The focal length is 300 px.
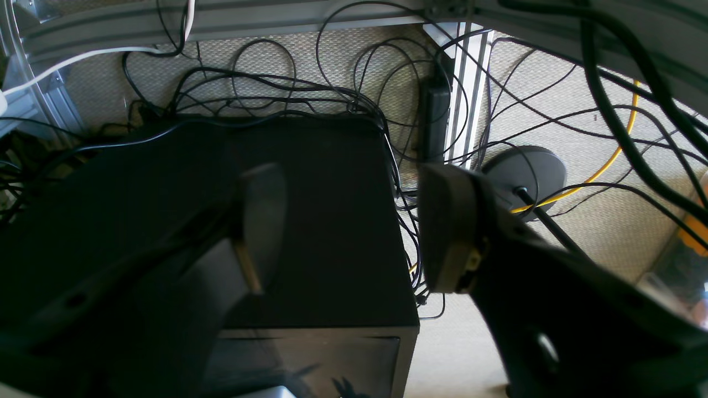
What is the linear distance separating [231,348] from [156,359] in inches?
9.27

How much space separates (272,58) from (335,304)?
1.675 ft

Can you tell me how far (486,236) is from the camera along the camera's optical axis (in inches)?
3.24

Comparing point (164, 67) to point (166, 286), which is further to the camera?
point (164, 67)

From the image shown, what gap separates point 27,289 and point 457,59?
0.644 meters

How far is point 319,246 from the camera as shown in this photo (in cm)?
31.9

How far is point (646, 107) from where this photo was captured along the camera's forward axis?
66.4cm

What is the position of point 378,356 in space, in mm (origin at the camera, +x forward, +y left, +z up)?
(275, -17, -142)

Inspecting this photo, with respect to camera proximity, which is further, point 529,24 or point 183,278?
point 529,24

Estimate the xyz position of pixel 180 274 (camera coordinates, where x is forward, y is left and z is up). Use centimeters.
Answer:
(6.8, 4.1, -1.6)

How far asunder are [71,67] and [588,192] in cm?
125.4

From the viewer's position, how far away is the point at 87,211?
1.196ft

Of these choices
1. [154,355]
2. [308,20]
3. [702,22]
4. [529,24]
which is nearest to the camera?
[154,355]

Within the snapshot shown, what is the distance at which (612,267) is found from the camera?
0.987m

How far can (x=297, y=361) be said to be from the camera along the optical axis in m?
0.283

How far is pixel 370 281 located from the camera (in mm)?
284

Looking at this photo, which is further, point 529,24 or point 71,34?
point 71,34

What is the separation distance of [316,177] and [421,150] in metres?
0.294

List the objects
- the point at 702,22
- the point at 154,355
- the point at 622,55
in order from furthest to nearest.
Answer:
the point at 622,55 → the point at 702,22 → the point at 154,355

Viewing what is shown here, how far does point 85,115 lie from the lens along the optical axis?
0.635m

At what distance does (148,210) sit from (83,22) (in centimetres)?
39.6

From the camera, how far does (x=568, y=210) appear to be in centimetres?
87.0

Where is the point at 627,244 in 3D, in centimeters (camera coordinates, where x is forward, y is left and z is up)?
(93.1, -84.0, -13.4)
